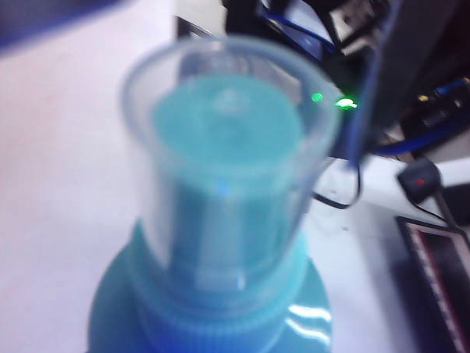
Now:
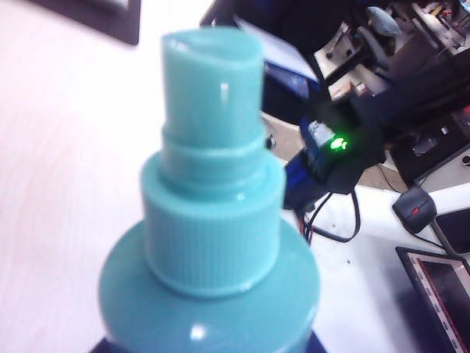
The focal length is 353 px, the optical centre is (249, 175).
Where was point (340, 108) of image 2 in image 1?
[348, 65]
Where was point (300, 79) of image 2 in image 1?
[314, 41]
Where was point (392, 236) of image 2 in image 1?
[393, 205]
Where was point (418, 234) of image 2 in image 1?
[419, 205]
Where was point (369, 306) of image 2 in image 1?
[363, 273]
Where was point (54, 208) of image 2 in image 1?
[36, 156]
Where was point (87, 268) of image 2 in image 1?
[70, 219]
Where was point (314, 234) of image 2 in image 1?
[313, 201]
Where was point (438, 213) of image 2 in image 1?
[443, 185]
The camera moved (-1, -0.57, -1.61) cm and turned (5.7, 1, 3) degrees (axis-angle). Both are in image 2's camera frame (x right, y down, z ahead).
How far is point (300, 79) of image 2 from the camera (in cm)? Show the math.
Match in image 1: (314, 41)
Lens distortion: small
With the camera's turn undone = (314, 41) rotated by (-5.7, -1, -3) degrees = (300, 77)
Parallax in y = 77 - 79 = -2 px, too small to triangulate
Estimated depth ≈ 137.4 cm
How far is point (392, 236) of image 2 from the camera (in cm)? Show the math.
Match in image 1: (393, 205)
Lens distortion: small
With the camera's turn undone = (393, 205) rotated by (-5.7, -1, -3) degrees = (390, 233)
Parallax in y = 233 - 236 = -3 px, too small to triangulate
Estimated depth ≈ 57.1 cm
